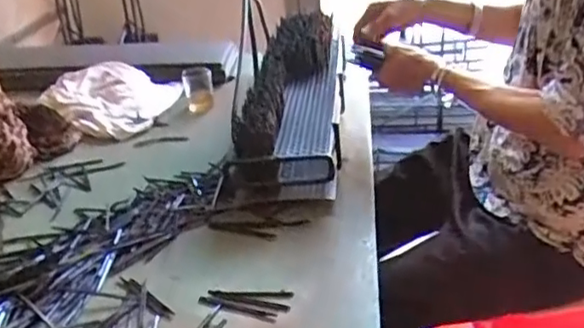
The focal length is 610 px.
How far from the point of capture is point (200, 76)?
1.23 metres

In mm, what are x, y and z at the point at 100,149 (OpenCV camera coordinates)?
(-346, -25, 1104)

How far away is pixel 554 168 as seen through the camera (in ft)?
2.62

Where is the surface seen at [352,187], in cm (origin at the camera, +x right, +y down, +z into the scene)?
(8.6, 3.3, 87.7)

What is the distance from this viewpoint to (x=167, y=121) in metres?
1.17

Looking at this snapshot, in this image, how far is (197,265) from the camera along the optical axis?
2.485 ft

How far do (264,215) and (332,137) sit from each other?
15.5 cm

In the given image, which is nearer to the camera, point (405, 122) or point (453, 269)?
point (453, 269)

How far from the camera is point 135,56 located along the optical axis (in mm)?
1644

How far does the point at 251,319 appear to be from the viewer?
0.68 metres

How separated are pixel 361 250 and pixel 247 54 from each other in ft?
1.76

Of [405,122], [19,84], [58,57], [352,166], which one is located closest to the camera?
[352,166]

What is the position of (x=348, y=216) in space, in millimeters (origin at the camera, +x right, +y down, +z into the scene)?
(77, 71, 833)

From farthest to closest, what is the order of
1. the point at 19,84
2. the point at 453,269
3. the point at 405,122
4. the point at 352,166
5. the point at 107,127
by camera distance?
the point at 405,122, the point at 19,84, the point at 107,127, the point at 352,166, the point at 453,269

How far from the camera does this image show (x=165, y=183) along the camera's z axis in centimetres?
93.5

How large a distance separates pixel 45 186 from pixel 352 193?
0.50 m

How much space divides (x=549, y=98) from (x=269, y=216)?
1.260 ft

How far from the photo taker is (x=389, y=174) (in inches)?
42.57

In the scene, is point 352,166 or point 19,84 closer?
point 352,166

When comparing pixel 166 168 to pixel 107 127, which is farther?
pixel 107 127

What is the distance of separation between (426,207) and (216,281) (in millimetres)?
528

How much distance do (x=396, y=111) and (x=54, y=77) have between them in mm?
1262

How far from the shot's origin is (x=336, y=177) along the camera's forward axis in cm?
86.0
